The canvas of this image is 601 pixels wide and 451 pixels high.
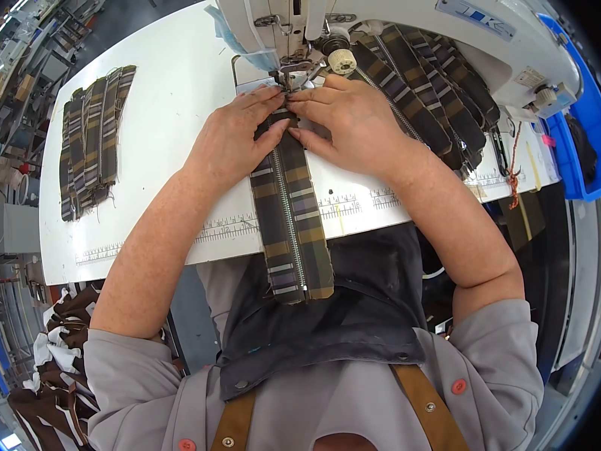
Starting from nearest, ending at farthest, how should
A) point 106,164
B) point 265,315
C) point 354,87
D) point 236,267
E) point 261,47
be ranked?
1. point 261,47
2. point 354,87
3. point 106,164
4. point 265,315
5. point 236,267

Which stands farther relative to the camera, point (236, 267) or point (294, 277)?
point (236, 267)

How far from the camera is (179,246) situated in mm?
210

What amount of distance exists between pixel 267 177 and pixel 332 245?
27.9 centimetres

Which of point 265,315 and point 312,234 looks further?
point 265,315

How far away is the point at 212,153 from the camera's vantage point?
0.21 metres

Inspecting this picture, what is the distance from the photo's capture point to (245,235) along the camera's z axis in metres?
0.25

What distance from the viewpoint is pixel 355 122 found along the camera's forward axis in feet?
0.66

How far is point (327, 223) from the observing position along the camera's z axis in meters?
0.26

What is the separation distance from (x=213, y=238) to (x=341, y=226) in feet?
0.49

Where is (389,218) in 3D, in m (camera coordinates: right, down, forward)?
(0.105, -0.009, 0.258)

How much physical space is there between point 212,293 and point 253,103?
1.187 feet

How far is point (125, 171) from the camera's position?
0.841ft

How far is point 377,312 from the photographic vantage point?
0.33m

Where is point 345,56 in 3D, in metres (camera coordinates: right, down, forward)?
(0.036, -0.121, 0.131)

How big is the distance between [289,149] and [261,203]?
70mm

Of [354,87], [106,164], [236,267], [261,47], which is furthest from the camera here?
[236,267]

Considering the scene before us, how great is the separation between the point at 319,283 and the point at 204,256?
0.450 ft

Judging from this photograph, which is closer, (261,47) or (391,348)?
(261,47)

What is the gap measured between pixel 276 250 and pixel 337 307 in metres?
0.16

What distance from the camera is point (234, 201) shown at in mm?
258

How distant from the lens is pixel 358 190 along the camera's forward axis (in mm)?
259

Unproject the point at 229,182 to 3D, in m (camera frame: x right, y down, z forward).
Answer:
(-0.072, -0.044, 0.226)
